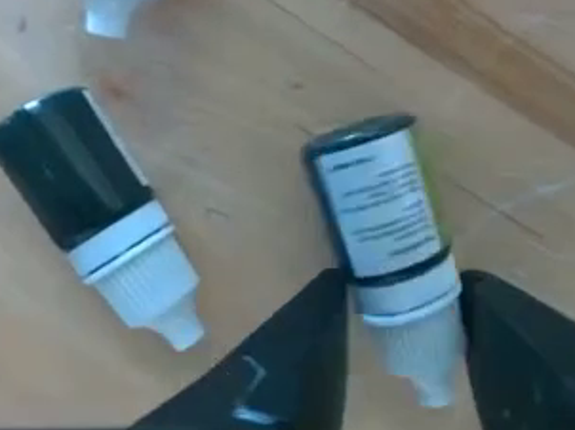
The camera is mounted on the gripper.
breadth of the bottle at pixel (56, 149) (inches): 0.6
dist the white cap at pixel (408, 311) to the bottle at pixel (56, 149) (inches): 2.4
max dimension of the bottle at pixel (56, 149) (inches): 1.9
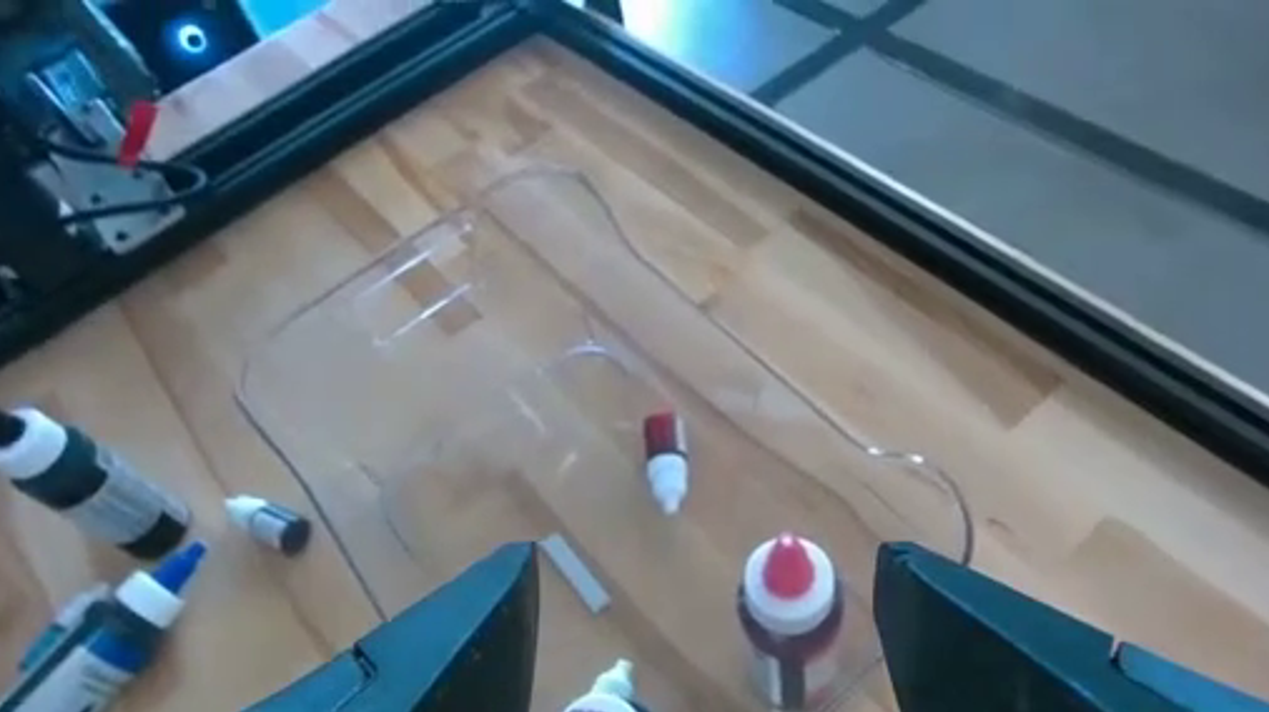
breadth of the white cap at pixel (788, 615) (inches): 1.1
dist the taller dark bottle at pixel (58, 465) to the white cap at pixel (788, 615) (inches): 12.4
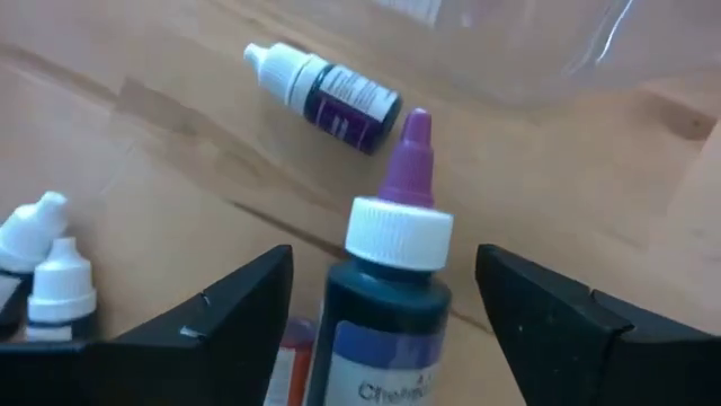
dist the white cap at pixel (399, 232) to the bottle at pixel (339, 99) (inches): 1.6
